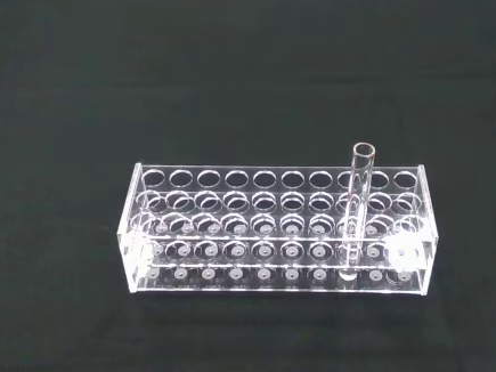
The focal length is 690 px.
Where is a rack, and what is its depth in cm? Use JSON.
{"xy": [279, 228], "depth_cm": 56.5}
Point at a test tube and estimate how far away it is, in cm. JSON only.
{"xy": [359, 200], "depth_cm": 53.9}
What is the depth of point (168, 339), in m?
0.556
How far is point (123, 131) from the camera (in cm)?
74.6
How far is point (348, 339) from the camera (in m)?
0.554
